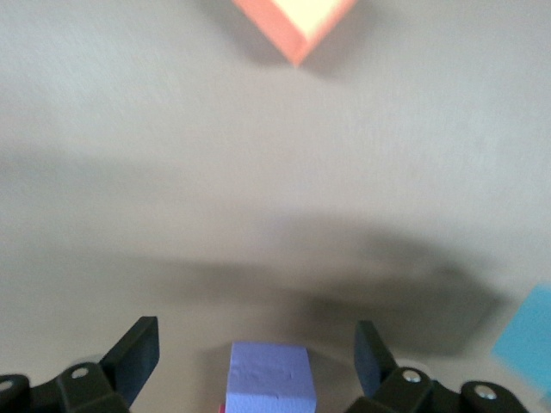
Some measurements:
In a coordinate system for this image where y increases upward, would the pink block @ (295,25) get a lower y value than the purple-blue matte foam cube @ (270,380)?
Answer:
no
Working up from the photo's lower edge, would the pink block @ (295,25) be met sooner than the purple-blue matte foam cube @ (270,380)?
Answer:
no
